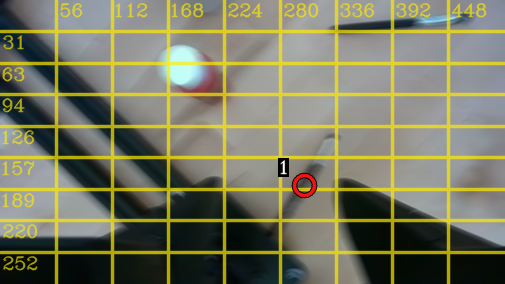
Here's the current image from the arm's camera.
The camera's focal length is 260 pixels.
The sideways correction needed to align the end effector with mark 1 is 1.6 inches right.
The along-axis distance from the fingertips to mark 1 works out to 5.6 inches.
